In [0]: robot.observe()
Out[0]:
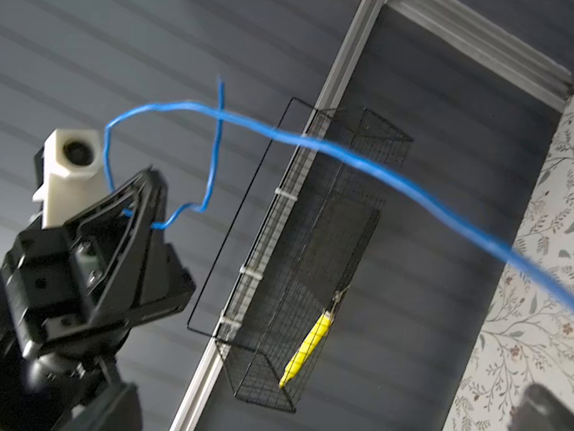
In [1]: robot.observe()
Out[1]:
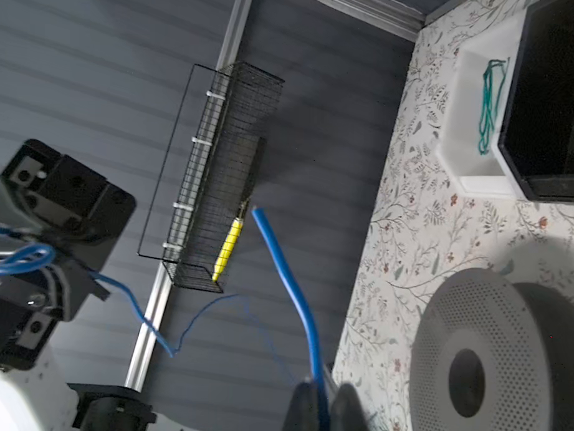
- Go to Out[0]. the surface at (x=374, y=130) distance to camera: 62.7 cm
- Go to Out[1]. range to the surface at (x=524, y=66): 38.5 cm
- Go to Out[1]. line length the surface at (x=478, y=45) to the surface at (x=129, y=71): 63.6 cm
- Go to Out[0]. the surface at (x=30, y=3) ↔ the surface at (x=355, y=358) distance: 70.7 cm
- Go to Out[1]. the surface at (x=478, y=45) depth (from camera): 48.2 cm
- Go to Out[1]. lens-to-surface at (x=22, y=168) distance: 24.7 cm
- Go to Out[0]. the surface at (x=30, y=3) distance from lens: 61.5 cm
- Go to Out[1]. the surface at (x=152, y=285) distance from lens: 87.1 cm
